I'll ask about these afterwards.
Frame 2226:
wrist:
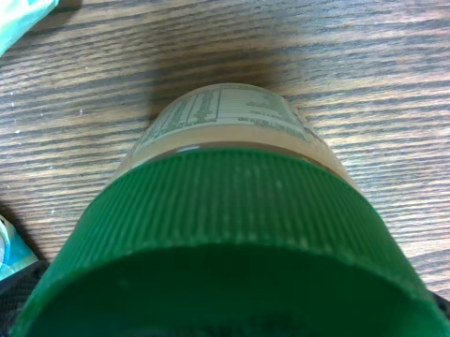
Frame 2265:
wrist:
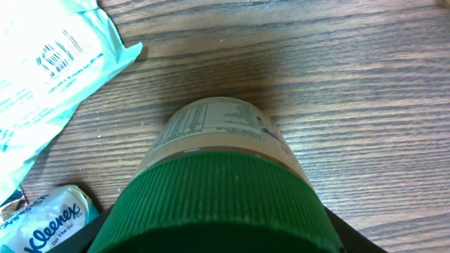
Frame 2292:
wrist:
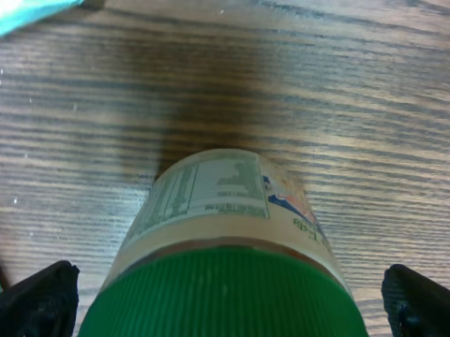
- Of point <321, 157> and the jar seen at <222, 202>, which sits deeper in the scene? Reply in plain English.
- Looks like point <321, 157>.
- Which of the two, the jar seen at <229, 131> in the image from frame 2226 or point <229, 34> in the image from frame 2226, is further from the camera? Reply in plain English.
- Point <229, 34> in the image from frame 2226, I'd say.
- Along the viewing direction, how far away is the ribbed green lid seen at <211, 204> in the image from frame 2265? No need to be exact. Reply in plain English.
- The ribbed green lid seen at <211, 204> in the image from frame 2265 sits about 5 cm away.
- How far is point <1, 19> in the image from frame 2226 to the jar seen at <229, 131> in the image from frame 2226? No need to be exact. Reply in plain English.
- Roughly 7 cm.
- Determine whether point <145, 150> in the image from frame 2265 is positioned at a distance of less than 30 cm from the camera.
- yes
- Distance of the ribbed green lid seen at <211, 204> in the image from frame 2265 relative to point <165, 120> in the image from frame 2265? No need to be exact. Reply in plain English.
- The distance is about 8 cm.
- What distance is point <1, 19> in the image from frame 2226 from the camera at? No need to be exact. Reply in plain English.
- Roughly 8 cm from the viewpoint.
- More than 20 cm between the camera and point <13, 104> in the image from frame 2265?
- no
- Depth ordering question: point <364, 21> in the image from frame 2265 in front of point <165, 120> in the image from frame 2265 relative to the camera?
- yes
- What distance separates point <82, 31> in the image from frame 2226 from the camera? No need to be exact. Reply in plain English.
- Point <82, 31> in the image from frame 2226 sits about 10 cm away.
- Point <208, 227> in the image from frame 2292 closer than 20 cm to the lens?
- yes
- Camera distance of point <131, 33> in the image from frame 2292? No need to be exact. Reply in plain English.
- Maybe 10 cm.
